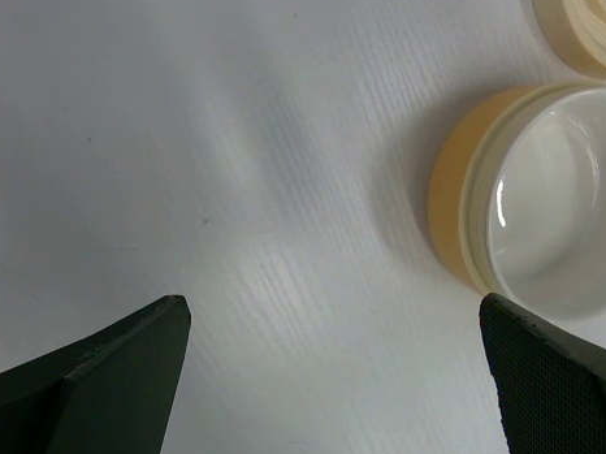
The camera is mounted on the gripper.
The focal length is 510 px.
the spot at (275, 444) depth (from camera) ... 0.270 m
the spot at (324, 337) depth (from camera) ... 0.264 m
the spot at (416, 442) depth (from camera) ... 0.294 m
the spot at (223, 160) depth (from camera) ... 0.232 m
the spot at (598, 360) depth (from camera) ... 0.089 m
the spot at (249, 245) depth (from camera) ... 0.243 m
